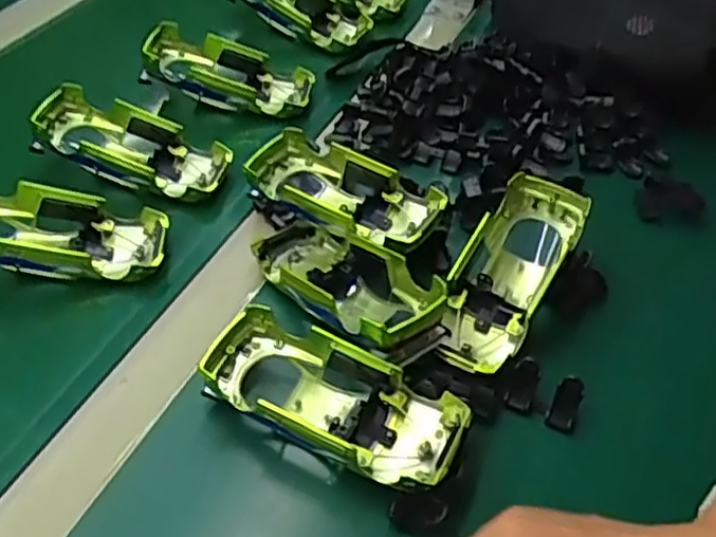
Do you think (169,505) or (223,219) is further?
(223,219)

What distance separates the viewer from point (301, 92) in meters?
0.604

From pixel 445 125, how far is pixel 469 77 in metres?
0.048

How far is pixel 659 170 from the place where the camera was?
52.8cm

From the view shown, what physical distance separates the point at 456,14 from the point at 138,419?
49.9 centimetres

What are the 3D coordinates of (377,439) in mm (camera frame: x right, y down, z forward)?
(9, 85, 364)

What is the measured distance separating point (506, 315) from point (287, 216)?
0.505 feet

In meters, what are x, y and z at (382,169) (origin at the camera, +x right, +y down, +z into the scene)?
(0.016, -0.064, 0.473)

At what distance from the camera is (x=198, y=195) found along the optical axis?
0.506 metres

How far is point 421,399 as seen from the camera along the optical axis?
14.75 inches

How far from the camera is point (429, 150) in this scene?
537 mm

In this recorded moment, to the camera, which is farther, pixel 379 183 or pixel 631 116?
pixel 631 116

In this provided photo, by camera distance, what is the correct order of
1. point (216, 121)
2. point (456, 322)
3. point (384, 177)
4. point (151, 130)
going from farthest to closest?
point (216, 121), point (151, 130), point (384, 177), point (456, 322)

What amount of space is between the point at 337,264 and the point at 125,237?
0.149 meters

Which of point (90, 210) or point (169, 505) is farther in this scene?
point (90, 210)

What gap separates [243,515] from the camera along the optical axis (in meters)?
0.350

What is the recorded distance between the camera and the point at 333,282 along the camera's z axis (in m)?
0.449

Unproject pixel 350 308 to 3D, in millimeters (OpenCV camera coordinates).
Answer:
(-4, 24, 440)

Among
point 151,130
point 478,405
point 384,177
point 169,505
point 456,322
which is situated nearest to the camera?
point 169,505

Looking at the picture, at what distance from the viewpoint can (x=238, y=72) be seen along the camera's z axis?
2.008ft

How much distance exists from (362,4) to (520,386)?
47.0 centimetres

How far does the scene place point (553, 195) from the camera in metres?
0.454

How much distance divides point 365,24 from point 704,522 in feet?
1.761
